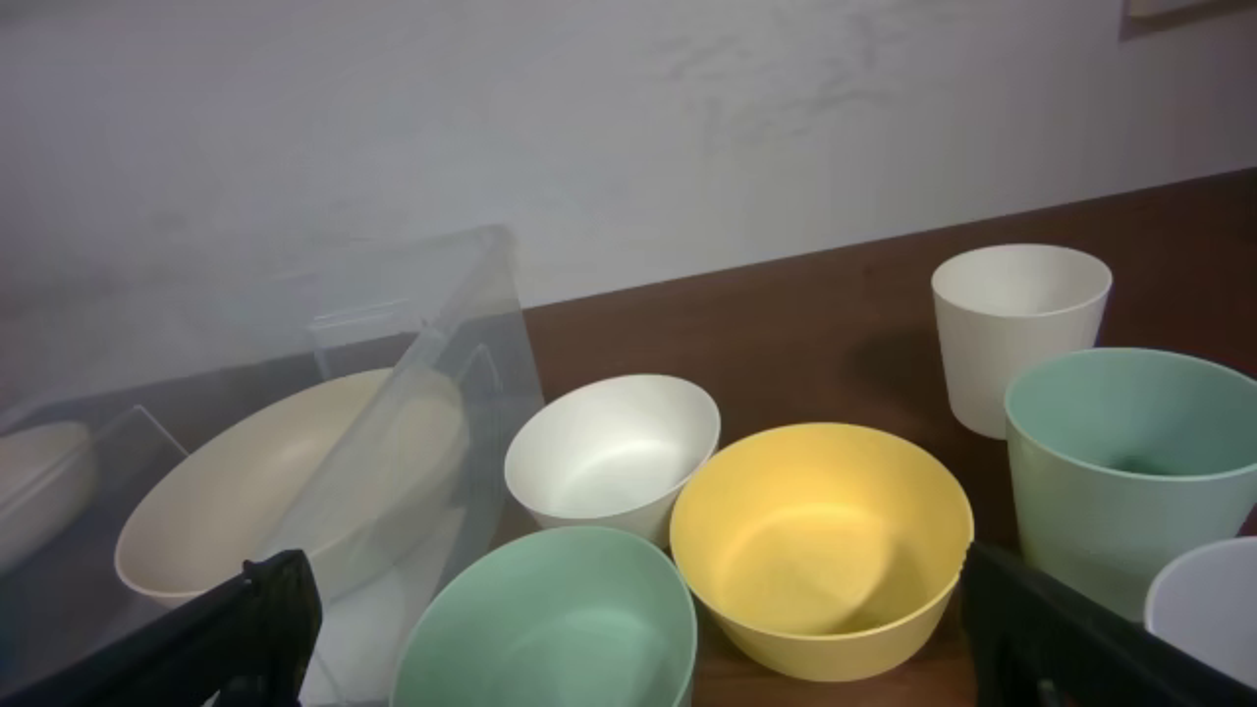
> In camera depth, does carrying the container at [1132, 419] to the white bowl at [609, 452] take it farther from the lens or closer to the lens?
Farther
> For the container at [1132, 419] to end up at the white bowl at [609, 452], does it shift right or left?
Left
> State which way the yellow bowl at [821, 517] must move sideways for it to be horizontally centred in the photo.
Left
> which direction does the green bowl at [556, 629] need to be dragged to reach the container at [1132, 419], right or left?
Right
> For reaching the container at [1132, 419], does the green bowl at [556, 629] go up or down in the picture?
Up
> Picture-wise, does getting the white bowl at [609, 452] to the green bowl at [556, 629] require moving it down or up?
Down
